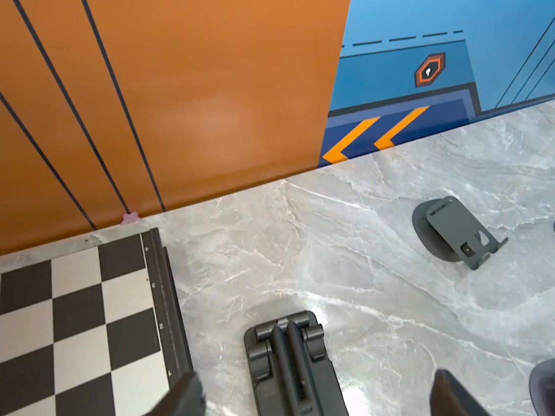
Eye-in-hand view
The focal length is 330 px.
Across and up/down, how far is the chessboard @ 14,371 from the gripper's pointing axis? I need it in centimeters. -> It's 21.6 centimeters to the left and 11.8 centimeters down.
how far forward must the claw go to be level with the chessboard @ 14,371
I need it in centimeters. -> Still 9.6 centimeters.
